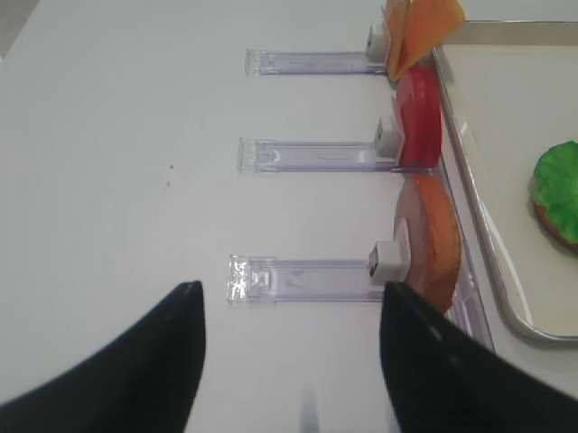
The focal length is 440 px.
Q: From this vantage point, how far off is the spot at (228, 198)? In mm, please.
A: roughly 397 mm
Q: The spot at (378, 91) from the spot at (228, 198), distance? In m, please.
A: roughly 0.203 m
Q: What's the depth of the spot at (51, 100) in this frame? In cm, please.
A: roughly 48.3 cm
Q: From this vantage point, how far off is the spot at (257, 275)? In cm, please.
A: roughly 35.0 cm
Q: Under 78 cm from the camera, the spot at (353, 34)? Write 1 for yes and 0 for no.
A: 1
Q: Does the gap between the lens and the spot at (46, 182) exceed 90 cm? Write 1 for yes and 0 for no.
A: 0
